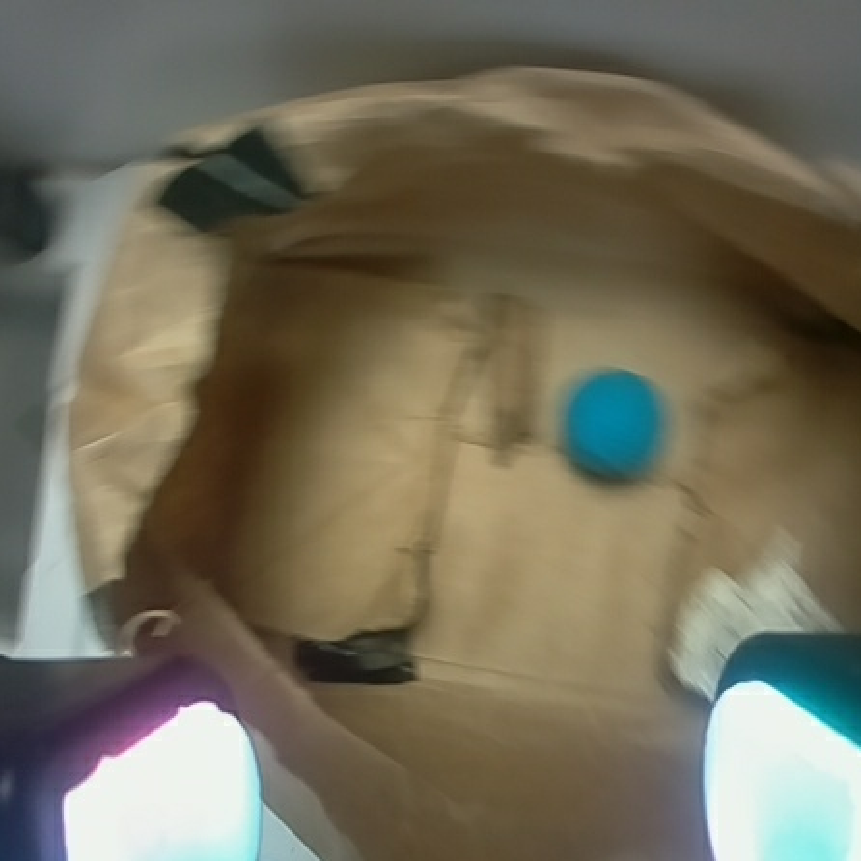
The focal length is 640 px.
<question>Measure the width of the blue ball from the image. Don't use digits.</question>
<answer>four centimetres</answer>
<question>I'd like the distance from the camera to the brown paper bag. Don't use digits.</question>
<answer>sixteen centimetres</answer>
<question>What's the distance to the white paper from the camera position? Don't use digits.</question>
<answer>twenty-five centimetres</answer>
